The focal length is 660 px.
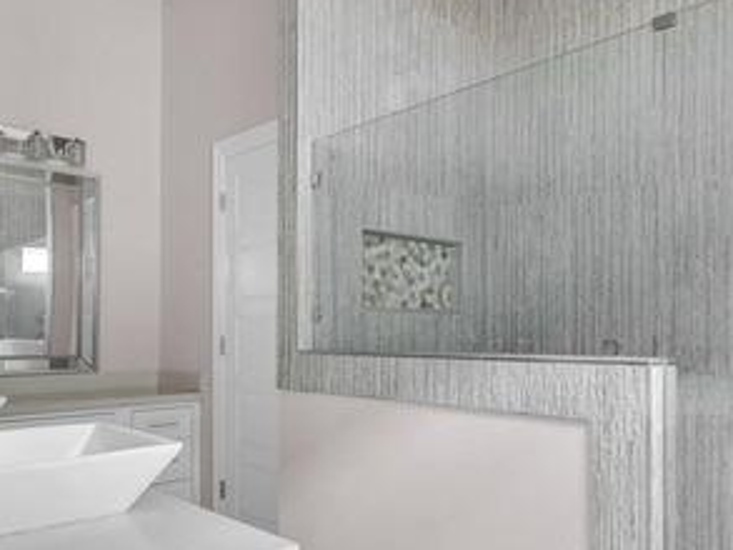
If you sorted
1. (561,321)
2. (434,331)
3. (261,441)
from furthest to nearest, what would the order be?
1. (261,441)
2. (434,331)
3. (561,321)

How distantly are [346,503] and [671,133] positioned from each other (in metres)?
1.70

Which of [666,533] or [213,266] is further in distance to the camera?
[213,266]

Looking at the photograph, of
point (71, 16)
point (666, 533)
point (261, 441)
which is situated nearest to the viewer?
point (666, 533)

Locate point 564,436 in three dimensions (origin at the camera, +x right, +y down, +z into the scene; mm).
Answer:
(530, 431, 1660)

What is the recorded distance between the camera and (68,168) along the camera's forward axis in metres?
3.94

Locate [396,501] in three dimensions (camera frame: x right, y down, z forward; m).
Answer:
(0.11, 0.77, 2.20)

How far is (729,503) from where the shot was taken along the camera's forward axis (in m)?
1.88

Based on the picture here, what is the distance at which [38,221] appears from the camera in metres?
3.87

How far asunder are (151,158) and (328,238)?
6.44 ft

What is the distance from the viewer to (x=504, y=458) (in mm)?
1824

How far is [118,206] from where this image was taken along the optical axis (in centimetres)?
411

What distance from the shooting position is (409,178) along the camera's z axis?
2.37 meters

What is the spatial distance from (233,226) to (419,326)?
5.37ft

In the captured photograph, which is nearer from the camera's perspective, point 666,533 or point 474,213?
point 666,533

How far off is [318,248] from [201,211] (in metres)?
1.32

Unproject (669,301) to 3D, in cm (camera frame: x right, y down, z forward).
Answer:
(79, 7, 160)

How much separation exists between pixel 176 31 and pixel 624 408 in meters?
3.57

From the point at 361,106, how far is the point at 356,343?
1071mm

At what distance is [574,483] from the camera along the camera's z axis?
5.32 feet

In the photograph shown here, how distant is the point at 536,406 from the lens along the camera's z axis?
1720 millimetres

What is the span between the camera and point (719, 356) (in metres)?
1.52

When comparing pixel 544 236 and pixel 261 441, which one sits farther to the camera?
pixel 261 441
